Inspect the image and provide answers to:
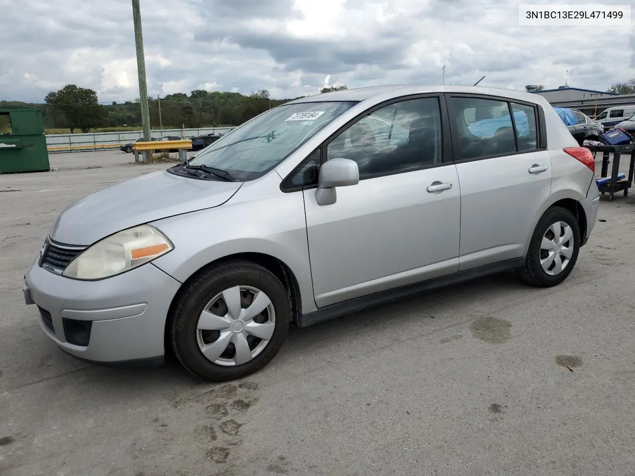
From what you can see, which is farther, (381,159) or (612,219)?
(612,219)

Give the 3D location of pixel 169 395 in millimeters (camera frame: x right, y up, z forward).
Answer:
(-832, -891, 2943)

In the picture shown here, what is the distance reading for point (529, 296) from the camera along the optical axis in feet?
14.2

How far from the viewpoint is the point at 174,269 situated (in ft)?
8.96

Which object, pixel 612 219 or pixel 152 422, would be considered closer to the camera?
pixel 152 422

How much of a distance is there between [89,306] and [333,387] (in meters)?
1.39

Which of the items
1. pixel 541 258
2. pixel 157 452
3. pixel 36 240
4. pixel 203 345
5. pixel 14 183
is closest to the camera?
pixel 157 452

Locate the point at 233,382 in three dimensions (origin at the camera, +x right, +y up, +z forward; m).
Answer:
(-0.49, -0.84, 3.06)

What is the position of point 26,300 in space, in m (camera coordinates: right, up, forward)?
(-1.73, -0.37, 3.10)

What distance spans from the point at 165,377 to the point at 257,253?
97 centimetres

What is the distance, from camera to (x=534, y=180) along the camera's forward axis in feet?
13.5

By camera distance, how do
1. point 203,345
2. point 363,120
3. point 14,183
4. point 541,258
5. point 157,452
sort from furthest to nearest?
1. point 14,183
2. point 541,258
3. point 363,120
4. point 203,345
5. point 157,452

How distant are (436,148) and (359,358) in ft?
5.16

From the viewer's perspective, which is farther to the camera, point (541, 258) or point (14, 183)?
point (14, 183)

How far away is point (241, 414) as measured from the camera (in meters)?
2.73

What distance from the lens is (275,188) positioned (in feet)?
10.2

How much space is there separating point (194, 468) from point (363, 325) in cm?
181

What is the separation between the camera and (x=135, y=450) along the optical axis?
2459 millimetres

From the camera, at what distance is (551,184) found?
4.21 meters

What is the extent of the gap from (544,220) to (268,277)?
248 centimetres

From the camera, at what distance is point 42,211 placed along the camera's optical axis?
880cm

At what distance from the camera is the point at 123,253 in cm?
273

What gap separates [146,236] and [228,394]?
39.0 inches
